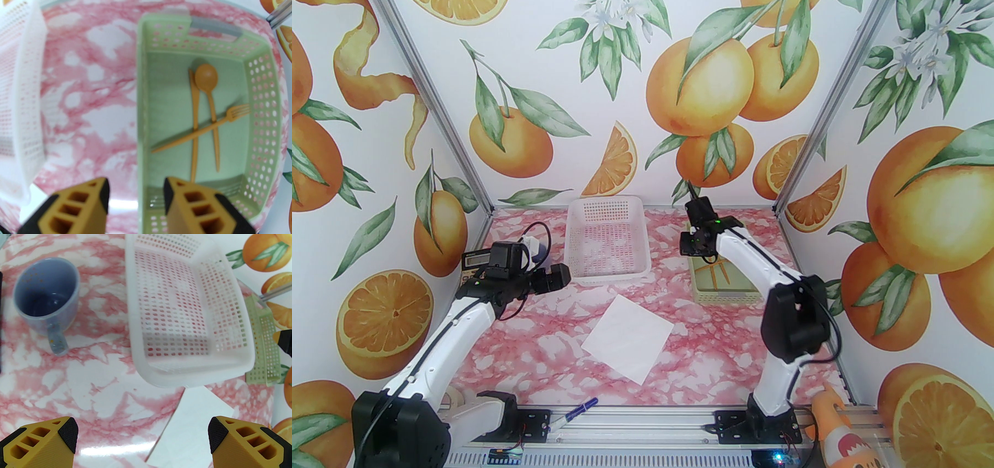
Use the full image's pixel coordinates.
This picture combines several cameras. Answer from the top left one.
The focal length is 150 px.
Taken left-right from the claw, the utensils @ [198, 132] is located 3.5 in to the right.
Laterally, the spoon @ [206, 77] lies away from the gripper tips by 4.0 in to the right.
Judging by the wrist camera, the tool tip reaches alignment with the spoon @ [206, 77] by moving up.
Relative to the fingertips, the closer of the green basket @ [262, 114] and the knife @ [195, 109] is the knife.
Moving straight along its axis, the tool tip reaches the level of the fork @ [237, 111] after 5.2 in.
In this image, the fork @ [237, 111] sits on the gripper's right.
